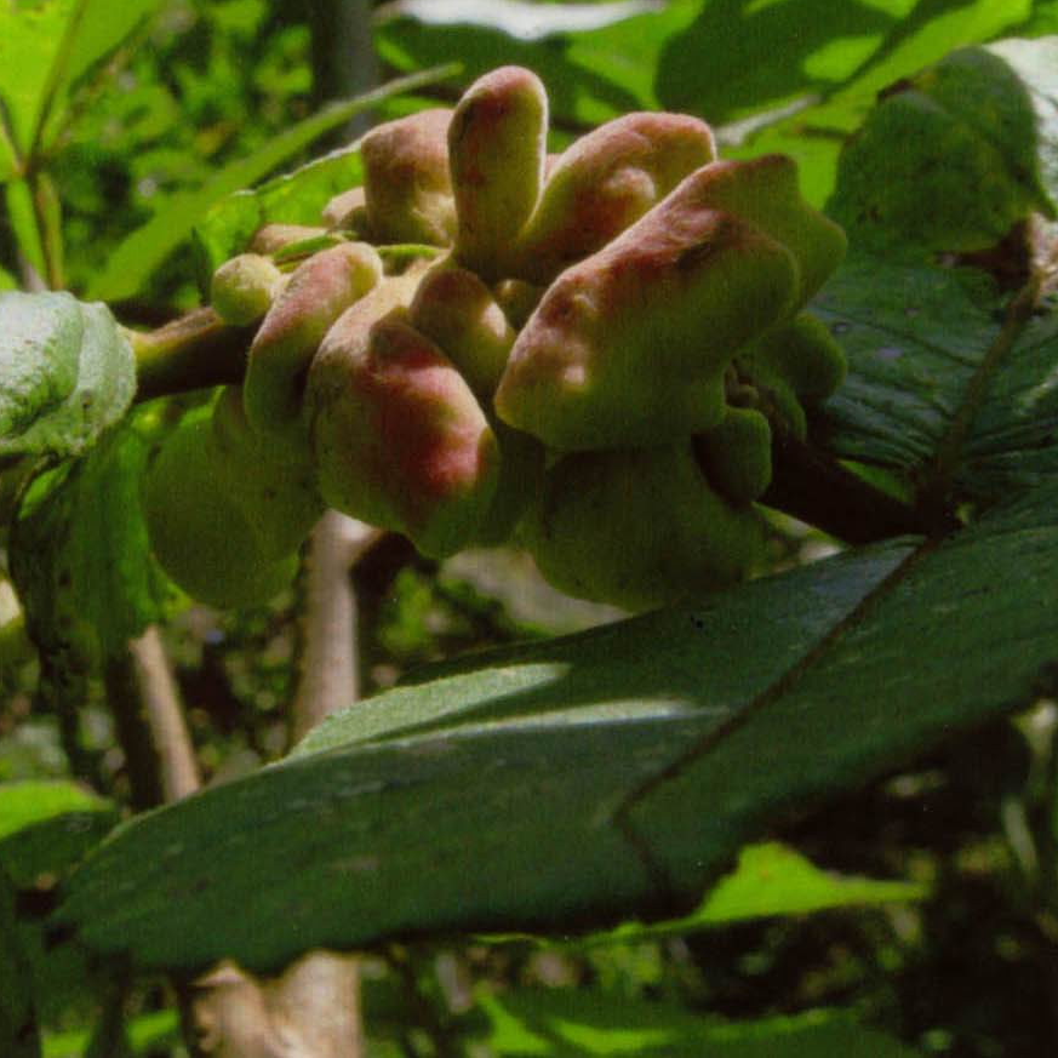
The camera's distance to the cluster of fruit located at (516, 356) comes out to 0.21 metres.
Measured from the camera, the green leaf located at (228, 186) is 0.29 metres away.
From where the picture was taken, the drooping leaf located at (90, 549) is about 0.26 metres away.
The Euclidean distance from the drooping leaf located at (90, 549) to the cluster of fruit located at (516, 356) measures 0.07 metres.
